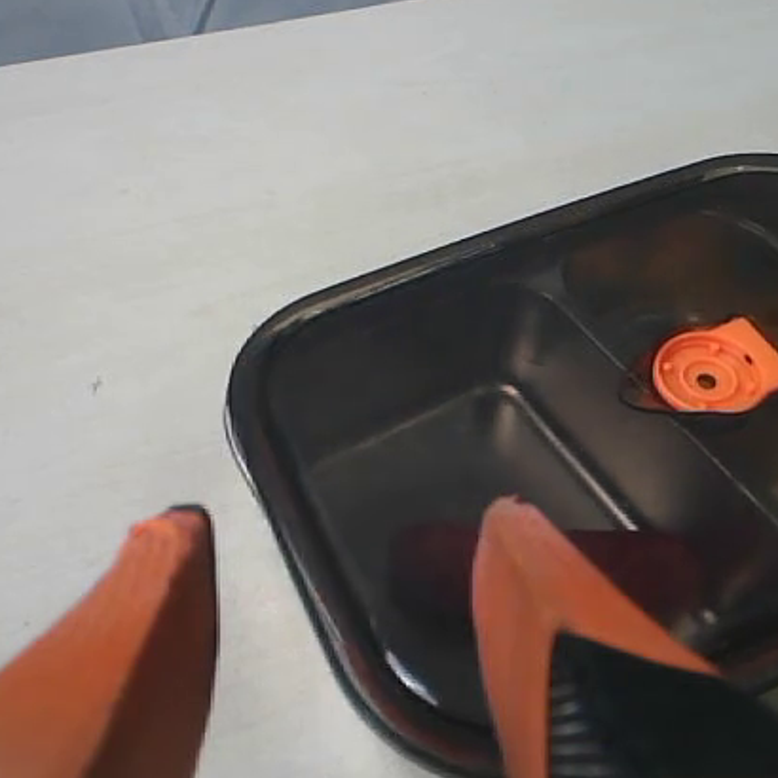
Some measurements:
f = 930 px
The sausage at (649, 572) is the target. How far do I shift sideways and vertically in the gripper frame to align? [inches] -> right by 3.6; down by 3.7
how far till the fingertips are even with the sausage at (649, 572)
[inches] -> 5.2
